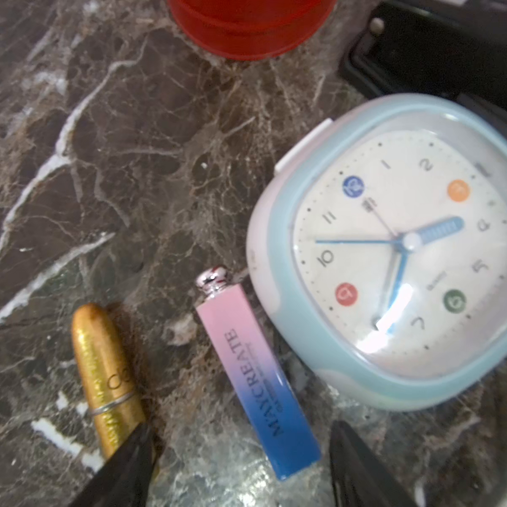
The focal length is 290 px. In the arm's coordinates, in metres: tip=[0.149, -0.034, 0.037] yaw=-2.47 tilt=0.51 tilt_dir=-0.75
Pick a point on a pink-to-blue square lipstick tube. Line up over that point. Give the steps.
Pink-to-blue square lipstick tube: at (252, 368)
Going straight down, the gripper lands at: (245, 396)
Gap right in the image ≈ 0.002 m
Gap up in the image ≈ 0.010 m
Image right, in the arm's axes = (cos(yaw), sin(yaw)) = (cos(-2.47), sin(-2.47)) = (-0.783, -0.622)
Image up, in the arm's axes = (-sin(yaw), cos(yaw)) = (0.622, -0.783)
Move = gap right × image right + gap up × image up = 0.002 × (-0.783, -0.622) + 0.010 × (0.622, -0.783) = (0.005, -0.009) m
Target = tip + move = (0.149, -0.034) + (0.005, -0.009) = (0.154, -0.043) m
Length of the move = √(0.005² + (-0.009)²) = 0.010 m
Lined up already (within 0.02 m)? 0.010 < 0.02, so yes
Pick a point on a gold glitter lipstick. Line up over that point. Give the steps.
Gold glitter lipstick: at (109, 384)
Going straight down, the gripper lands at: (245, 396)
Gap right in the image ≈ -0.057 m
Gap up in the image ≈ 0.001 m
Image right, in the arm's axes = (cos(yaw), sin(yaw)) = (cos(-2.47), sin(-2.47)) = (-0.783, -0.622)
Image up, in the arm's axes = (-sin(yaw), cos(yaw)) = (0.622, -0.783)
Move = gap right × image right + gap up × image up = -0.057 × (-0.783, -0.622) + 0.001 × (0.622, -0.783) = (0.045, 0.035) m
Target = tip + move = (0.149, -0.034) + (0.045, 0.035) = (0.194, 0.001) m
Length of the move = √(0.045² + 0.035²) = 0.057 m
Lined up already (within 0.02 m)? 0.057 ≥ 0.02, so no
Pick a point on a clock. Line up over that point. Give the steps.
Clock: at (407, 243)
Going straight down, the gripper lands at: (245, 396)
Gap right in the image ≈ 0.056 m
Gap up in the image ≈ 0.054 m
Image right, in the arm's axes = (cos(yaw), sin(yaw)) = (cos(-2.47), sin(-2.47)) = (-0.783, -0.622)
Image up, in the arm's axes = (-sin(yaw), cos(yaw)) = (0.622, -0.783)
Move = gap right × image right + gap up × image up = 0.056 × (-0.783, -0.622) + 0.054 × (0.622, -0.783) = (-0.010, -0.077) m
Target = tip + move = (0.149, -0.034) + (-0.010, -0.077) = (0.139, -0.111) m
Length of the move = √((-0.010)² + (-0.077)²) = 0.078 m
Lined up already (within 0.02 m)? 0.078 ≥ 0.02, so no
